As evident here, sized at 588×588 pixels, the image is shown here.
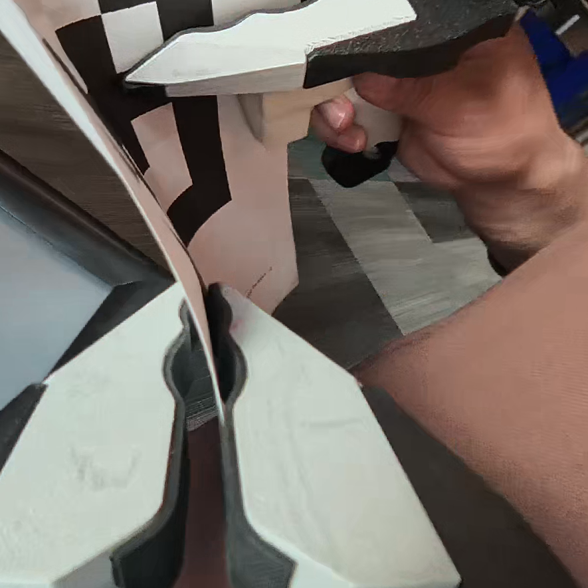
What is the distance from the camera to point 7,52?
68.57 inches

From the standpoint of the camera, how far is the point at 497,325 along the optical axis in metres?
0.256

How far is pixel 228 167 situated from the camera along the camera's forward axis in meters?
0.247

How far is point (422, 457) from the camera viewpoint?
84 mm

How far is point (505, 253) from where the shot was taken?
1.177 ft

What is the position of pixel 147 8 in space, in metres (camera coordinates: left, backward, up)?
(0.051, -0.180, 0.094)

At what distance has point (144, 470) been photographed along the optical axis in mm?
74

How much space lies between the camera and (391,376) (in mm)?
275

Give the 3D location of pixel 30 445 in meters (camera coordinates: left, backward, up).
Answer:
(0.041, -0.076, -0.024)

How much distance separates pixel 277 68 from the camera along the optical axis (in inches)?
7.55

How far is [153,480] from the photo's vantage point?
7.3cm
